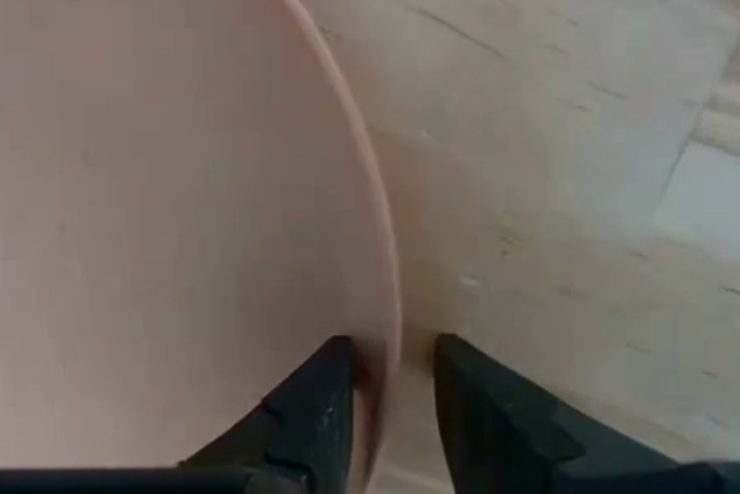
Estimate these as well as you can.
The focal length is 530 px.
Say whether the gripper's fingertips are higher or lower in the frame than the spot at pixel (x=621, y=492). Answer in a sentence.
In the frame, the gripper's fingertips appear higher than the spot at pixel (x=621, y=492).
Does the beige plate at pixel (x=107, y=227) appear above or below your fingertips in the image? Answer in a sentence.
In the image, the beige plate at pixel (x=107, y=227) is above the fingertips.
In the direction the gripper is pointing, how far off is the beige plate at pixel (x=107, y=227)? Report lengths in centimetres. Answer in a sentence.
In the gripper's forward direction, the gap from the tips to the beige plate at pixel (x=107, y=227) measures 1.6 centimetres.
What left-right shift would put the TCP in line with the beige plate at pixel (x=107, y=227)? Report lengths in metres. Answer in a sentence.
Relative to the jaws, the side-to-side position of the beige plate at pixel (x=107, y=227) is 0.065 metres left.
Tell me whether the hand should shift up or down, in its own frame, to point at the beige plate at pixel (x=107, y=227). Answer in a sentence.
In the gripper's frame, the vertical direction toward the beige plate at pixel (x=107, y=227) is up.
